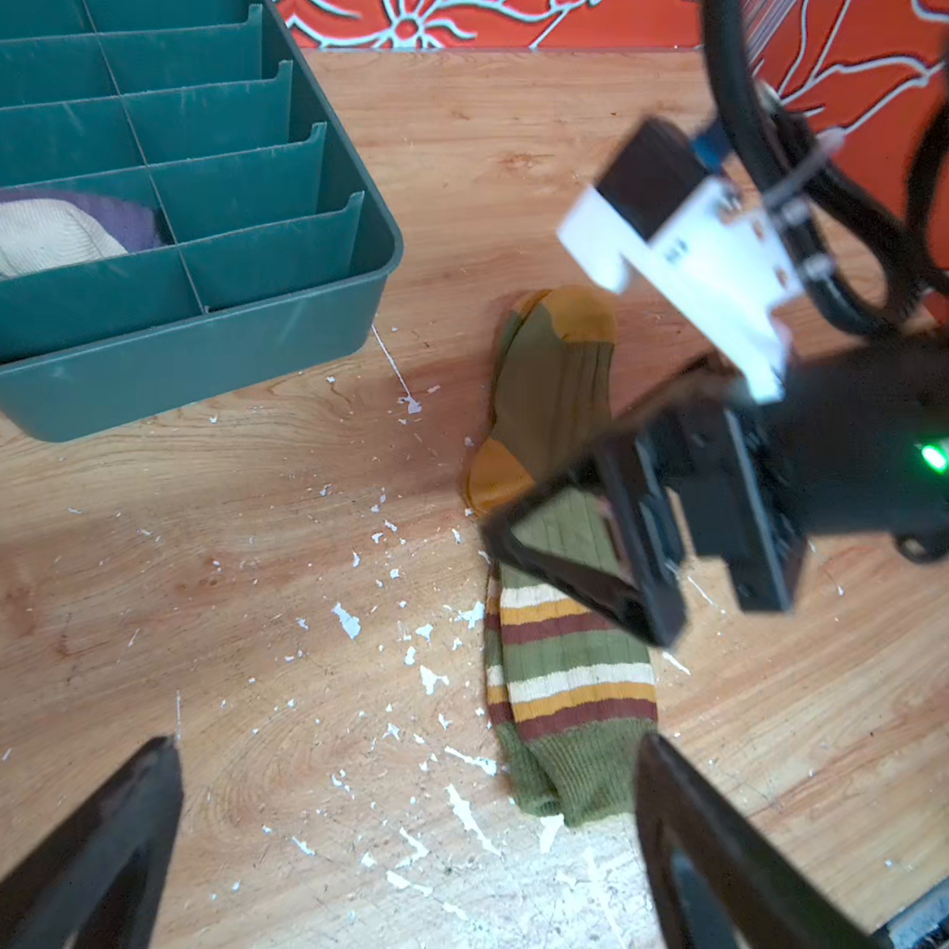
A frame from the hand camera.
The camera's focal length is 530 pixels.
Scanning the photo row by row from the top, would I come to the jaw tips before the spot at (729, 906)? Yes.
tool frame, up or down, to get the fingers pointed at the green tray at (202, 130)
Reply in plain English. To aim directly at the green tray at (202, 130), the end effector must shift, in its own frame, up.
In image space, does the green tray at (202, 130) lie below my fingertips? No.
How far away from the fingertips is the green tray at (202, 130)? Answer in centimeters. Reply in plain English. From the end effector fingertips to the green tray at (202, 130) it is 40.8 cm.
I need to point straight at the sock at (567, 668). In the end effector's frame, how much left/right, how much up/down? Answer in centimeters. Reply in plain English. Aligning the claw with the sock at (567, 668) in the gripper's own frame takes 9.6 cm right and 14.6 cm down.
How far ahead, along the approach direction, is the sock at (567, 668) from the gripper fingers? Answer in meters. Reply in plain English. Along where the gripper points, the separation between its tips and the sock at (567, 668) is 0.157 m.
